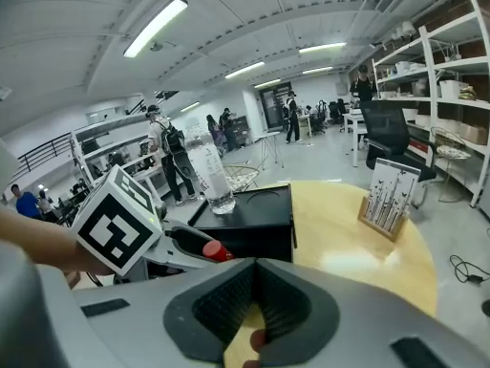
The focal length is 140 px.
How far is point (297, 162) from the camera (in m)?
2.850
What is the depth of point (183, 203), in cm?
249.3
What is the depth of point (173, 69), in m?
2.758
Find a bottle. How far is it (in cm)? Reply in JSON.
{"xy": [203, 155], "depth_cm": 27.9}
